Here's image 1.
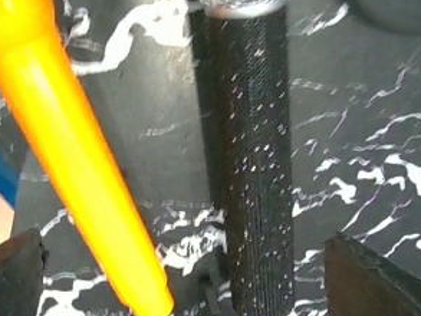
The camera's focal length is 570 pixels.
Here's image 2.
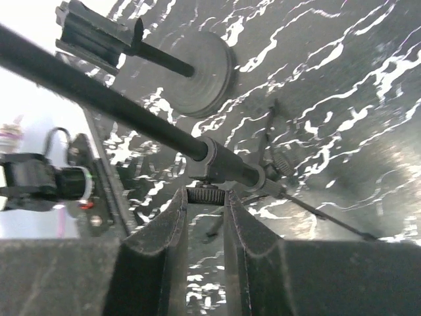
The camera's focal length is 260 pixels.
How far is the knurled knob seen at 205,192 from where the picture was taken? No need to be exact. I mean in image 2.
14 centimetres.
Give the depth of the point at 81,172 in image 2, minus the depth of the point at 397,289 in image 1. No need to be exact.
36 centimetres.
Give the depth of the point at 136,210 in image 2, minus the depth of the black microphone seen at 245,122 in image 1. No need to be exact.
14 centimetres.
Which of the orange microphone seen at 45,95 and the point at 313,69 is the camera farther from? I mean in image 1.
The point at 313,69.
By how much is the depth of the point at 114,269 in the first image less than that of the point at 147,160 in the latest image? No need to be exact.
11 centimetres.
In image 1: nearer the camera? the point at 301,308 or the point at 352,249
The point at 352,249.
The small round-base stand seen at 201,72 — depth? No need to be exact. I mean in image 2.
33 centimetres.
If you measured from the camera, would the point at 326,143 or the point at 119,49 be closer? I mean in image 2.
The point at 119,49.
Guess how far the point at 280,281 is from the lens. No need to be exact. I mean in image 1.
33 centimetres.
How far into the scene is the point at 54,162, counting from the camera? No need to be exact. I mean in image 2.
58 centimetres.
